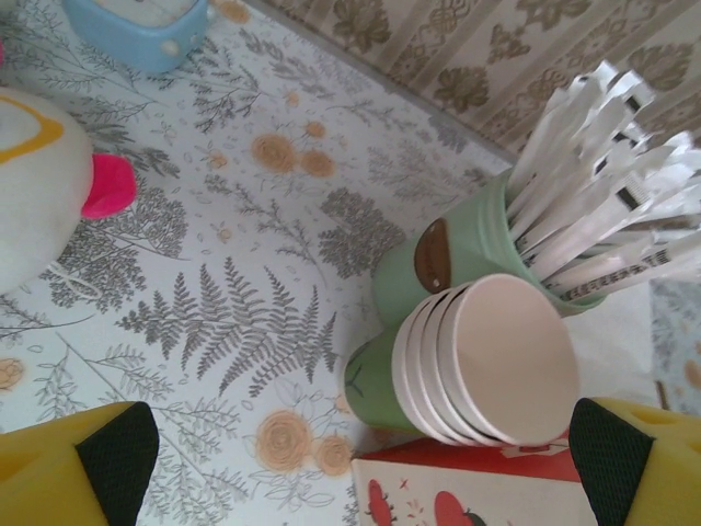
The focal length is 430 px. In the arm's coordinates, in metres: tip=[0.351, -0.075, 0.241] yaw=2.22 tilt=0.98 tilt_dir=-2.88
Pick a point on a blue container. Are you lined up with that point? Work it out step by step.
Blue container: pixel (138, 29)
Where the gripper would land if it went straight down: (194, 445)
Gap right in the image ≈ -0.086 m
Gap up in the image ≈ 0.279 m
Image right, in the arm's axes = (cos(yaw), sin(yaw)) = (cos(2.22), sin(2.22)) = (-0.605, 0.797)
Image up, in the arm's axes = (-sin(yaw), cos(yaw)) = (-0.797, -0.605)
Move = gap right * image right + gap up * image up = -0.086 * (-0.605, 0.797) + 0.279 * (-0.797, -0.605) = (-0.170, -0.237) m
New position = tip + move = (0.351, -0.075) + (-0.170, -0.237) = (0.181, -0.312) m
Distance to move = sqrt((-0.170)^2 + (-0.237)^2) = 0.292 m
Lined up (within 0.02 m)? 0.292 >= 0.02, so no
